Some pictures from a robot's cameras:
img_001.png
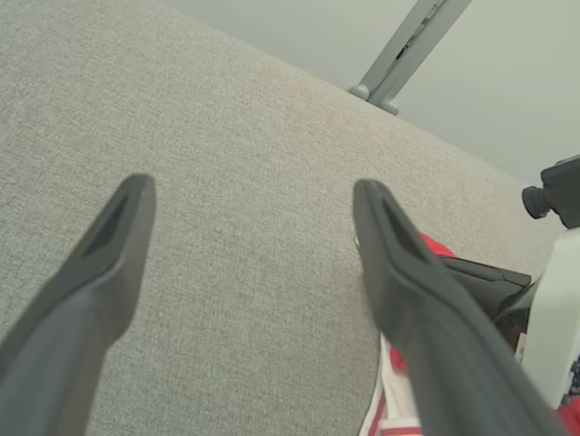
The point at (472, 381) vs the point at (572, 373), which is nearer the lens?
point at (472, 381)
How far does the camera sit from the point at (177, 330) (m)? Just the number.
0.254
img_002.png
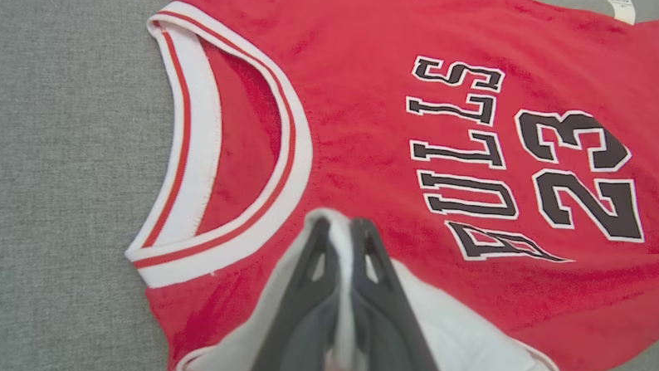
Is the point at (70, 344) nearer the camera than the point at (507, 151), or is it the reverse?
point at (70, 344)
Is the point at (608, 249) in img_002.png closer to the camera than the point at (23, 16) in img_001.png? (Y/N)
Y
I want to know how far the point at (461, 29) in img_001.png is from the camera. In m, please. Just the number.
0.866
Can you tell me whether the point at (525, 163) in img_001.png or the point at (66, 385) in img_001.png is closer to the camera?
point at (66, 385) in img_001.png
